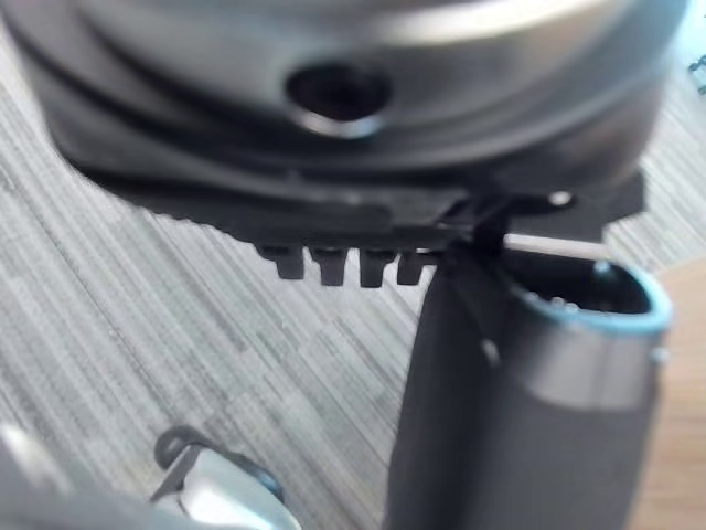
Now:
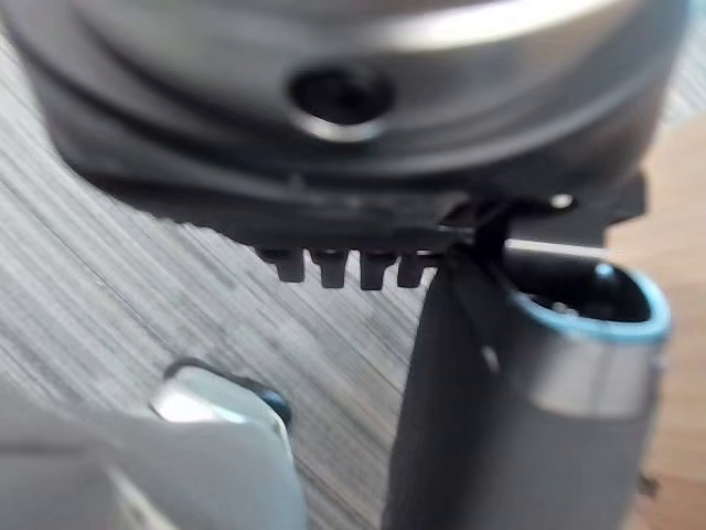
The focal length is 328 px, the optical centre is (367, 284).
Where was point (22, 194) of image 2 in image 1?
[57, 237]
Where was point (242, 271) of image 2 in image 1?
[253, 332]
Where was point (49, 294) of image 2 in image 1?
[59, 339]
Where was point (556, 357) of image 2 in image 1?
moved
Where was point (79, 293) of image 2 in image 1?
[90, 342]
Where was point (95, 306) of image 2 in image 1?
[102, 357]
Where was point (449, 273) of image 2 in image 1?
on the gripper
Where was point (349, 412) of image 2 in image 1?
[345, 506]
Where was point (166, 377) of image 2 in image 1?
[158, 444]
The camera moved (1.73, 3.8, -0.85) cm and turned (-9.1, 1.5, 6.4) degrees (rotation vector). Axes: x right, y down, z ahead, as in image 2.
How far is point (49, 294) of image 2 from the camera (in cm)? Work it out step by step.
In image 1: (59, 339)
Lens distortion: small
Without the rotation = (59, 339) rotated by (9.1, -1.5, -6.4) degrees = (55, 322)
Shift in y = 322 - 294 = 28 px
Pixels from centre = 322 - 284 = 38 px
Depth = (focal length · move down - pixels from centre · move ahead) / shift = (328 · 3.8 - 38 · (-0.85)) / 28 = (1246.4 - (-32.3)) / 28 = 1278.7 / 28 = 45.7 cm
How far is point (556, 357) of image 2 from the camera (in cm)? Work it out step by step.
In image 1: it moved, so can't triangulate
Depth ≈ 4.1 cm
